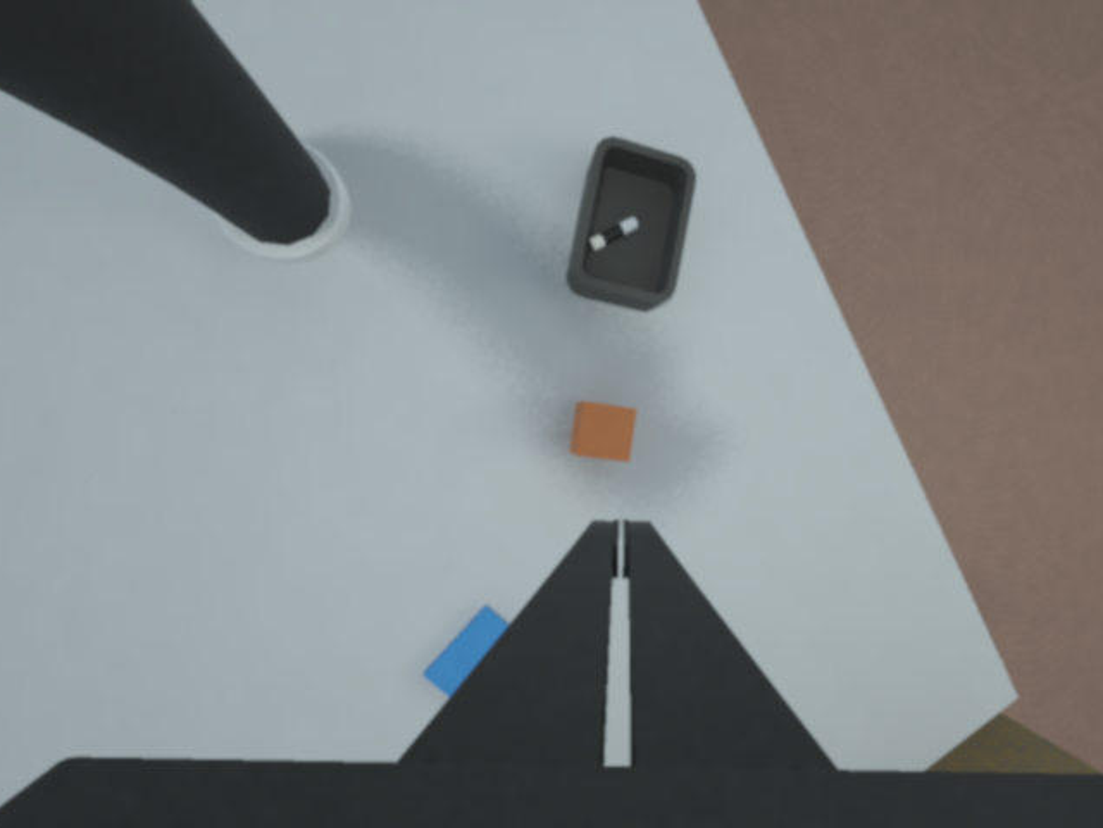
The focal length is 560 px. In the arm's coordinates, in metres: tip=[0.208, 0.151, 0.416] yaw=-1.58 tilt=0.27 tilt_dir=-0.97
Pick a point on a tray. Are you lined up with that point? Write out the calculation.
Tray: pixel (643, 249)
Spot straight below the gripper: (538, 455)
Offset right in the image ≈ 0.086 m
Offset up in the image ≈ 0.179 m
Image right, in the arm's axes = (cos(yaw), sin(yaw)) = (cos(-1.58), sin(-1.58)) = (-0.009, -1.000)
Image up, in the arm's axes = (-sin(yaw), cos(yaw)) = (1.000, -0.009)
Move = offset right · image right + offset up · image up = 0.086 · (-0.009, -1.000) + 0.179 · (1.000, -0.009) = (0.178, -0.088) m
Target = tip + move = (0.208, 0.151) + (0.178, -0.088) = (0.386, 0.063) m
Distance to move = √(0.178² + (-0.088)²) = 0.199 m
Lined up (within 0.02 m)? 0.199 ≥ 0.02, so no
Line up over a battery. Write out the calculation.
Battery: pixel (612, 233)
Spot straight below the gripper: (538, 455)
Offset right in the image ≈ 0.057 m
Offset up in the image ≈ 0.187 m
Image right, in the arm's axes = (cos(yaw), sin(yaw)) = (cos(-1.58), sin(-1.58)) = (-0.009, -1.000)
Image up, in the arm's axes = (-sin(yaw), cos(yaw)) = (1.000, -0.009)
Move = offset right · image right + offset up · image up = 0.057 · (-0.009, -1.000) + 0.187 · (1.000, -0.009) = (0.186, -0.059) m
Target = tip + move = (0.208, 0.151) + (0.186, -0.059) = (0.394, 0.092) m
Distance to move = √(0.186² + (-0.059)²) = 0.195 m
Lined up before the move (within 0.02 m)? 0.195 ≥ 0.02, so no
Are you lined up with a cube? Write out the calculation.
Cube: pixel (602, 432)
Spot straight below the gripper: (538, 455)
Offset right in the image ≈ 0.046 m
Offset up in the image ≈ 0.021 m
Image right, in the arm's axes = (cos(yaw), sin(yaw)) = (cos(-1.58), sin(-1.58)) = (-0.009, -1.000)
Image up, in the arm's axes = (-sin(yaw), cos(yaw)) = (1.000, -0.009)
Move = offset right · image right + offset up · image up = 0.046 · (-0.009, -1.000) + 0.021 · (1.000, -0.009) = (0.021, -0.046) m
Target = tip + move = (0.208, 0.151) + (0.021, -0.046) = (0.229, 0.105) m
Distance to move = √(0.021² + (-0.046)²) = 0.051 m
Lined up (within 0.02 m)? 0.051 ≥ 0.02, so no
